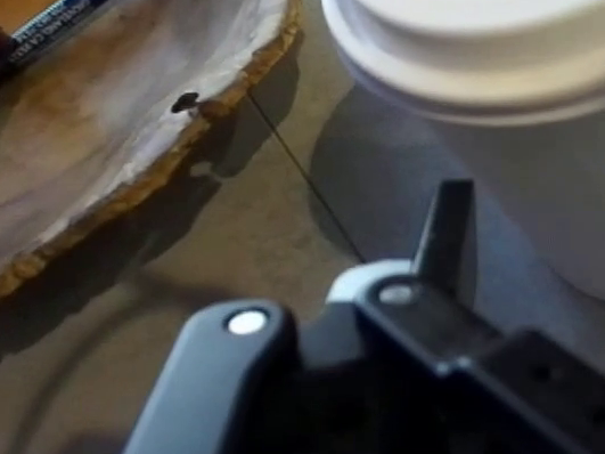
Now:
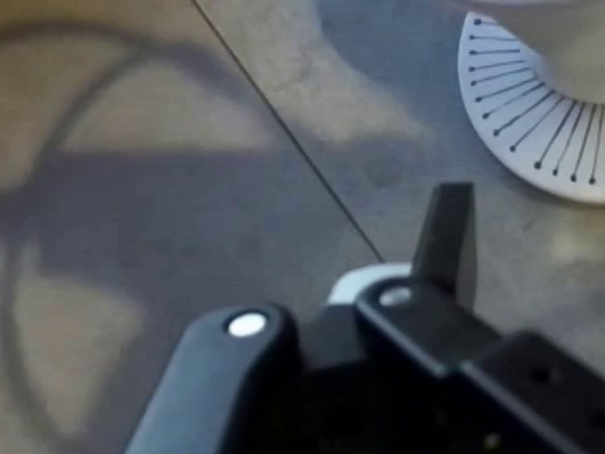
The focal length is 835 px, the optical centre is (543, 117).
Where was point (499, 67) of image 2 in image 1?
out of view
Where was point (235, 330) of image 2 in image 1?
on the gripper
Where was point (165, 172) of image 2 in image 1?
out of view
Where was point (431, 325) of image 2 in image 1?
on the gripper
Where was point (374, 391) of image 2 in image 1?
on the gripper
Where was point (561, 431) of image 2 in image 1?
on the gripper
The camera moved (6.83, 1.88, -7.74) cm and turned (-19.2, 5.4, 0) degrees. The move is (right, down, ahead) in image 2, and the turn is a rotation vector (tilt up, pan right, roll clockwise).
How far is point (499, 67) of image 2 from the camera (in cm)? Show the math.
Same point in image 1: out of view, so can't triangulate
Depth by eye ≈ 27.7 cm
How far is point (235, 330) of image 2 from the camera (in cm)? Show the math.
Same point in image 1: it moves with the camera, so can't triangulate
Depth by eye ≈ 10.5 cm
